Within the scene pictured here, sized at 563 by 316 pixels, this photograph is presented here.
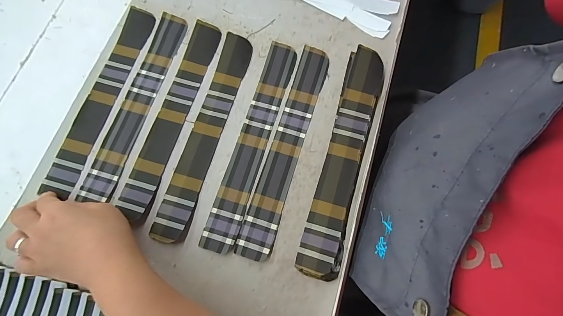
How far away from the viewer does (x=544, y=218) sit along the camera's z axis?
152mm

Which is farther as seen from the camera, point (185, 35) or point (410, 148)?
point (185, 35)

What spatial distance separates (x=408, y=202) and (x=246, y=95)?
219mm

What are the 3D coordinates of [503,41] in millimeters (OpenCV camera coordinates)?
(945, -495, 1179)

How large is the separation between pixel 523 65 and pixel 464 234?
13.5 centimetres

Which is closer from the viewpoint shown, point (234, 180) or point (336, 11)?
point (234, 180)

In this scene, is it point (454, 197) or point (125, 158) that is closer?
point (454, 197)

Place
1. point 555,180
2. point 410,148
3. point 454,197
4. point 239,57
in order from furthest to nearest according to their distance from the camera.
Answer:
point 239,57 → point 410,148 → point 454,197 → point 555,180

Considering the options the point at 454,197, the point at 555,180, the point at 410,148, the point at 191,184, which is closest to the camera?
the point at 555,180

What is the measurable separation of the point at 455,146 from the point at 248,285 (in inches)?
9.17

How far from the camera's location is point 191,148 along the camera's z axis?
1.076 feet

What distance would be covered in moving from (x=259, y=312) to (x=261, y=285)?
26 mm

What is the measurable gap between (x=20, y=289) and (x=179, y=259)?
6.27 inches

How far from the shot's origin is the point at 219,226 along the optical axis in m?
0.301

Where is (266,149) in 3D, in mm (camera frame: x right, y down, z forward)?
(-18, -10, 326)

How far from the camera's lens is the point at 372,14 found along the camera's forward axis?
367 millimetres

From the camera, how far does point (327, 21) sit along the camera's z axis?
1.221 feet

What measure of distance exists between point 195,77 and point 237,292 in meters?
0.259

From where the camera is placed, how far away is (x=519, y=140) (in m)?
0.167

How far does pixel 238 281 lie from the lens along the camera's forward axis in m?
0.290

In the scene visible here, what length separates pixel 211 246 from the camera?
294 mm

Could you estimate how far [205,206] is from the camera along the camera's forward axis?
30.9 centimetres

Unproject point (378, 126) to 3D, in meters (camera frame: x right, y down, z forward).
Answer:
(0.116, -0.038, 0.330)
